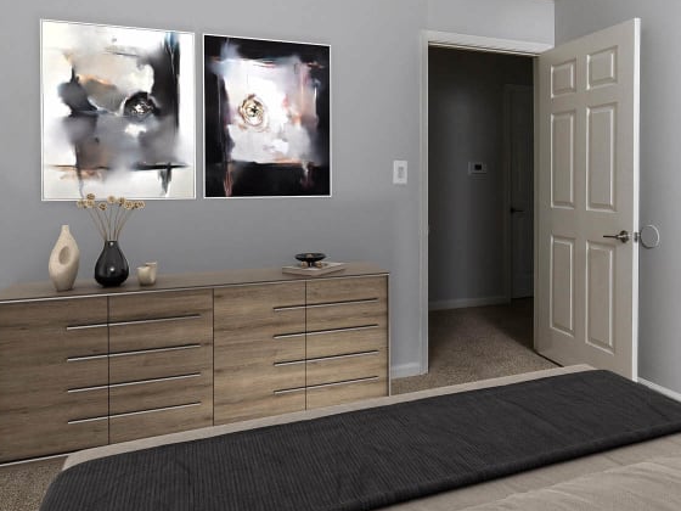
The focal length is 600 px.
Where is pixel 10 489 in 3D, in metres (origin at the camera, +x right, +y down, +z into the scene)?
(-1.30, 0.93, 2.73)

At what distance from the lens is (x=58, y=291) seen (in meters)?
2.88

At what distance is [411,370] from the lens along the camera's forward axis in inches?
155

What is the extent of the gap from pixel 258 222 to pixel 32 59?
137 centimetres

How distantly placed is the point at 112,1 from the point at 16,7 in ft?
1.40

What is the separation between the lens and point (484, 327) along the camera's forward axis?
200 inches

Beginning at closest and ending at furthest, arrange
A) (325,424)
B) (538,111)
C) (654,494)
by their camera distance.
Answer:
(654,494) < (325,424) < (538,111)

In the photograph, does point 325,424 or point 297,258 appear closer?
point 325,424

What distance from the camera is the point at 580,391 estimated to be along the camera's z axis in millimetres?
1784

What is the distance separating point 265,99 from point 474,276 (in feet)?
10.7

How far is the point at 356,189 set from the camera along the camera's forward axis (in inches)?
146

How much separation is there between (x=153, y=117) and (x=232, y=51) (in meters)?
0.56

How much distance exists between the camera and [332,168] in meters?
3.64

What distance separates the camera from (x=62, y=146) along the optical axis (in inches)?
126

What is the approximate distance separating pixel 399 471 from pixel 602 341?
8.27 ft

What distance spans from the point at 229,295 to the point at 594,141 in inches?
88.8

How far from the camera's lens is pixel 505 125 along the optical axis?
19.3ft

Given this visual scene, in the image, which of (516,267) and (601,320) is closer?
(601,320)

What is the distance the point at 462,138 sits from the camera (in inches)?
227

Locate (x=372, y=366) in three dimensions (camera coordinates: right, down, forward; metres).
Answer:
(0.19, 0.58, 3.24)

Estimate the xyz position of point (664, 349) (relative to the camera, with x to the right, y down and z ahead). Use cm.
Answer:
(185, 54, 328)

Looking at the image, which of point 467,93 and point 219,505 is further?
point 467,93

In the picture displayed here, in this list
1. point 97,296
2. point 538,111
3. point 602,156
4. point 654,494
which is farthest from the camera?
point 538,111
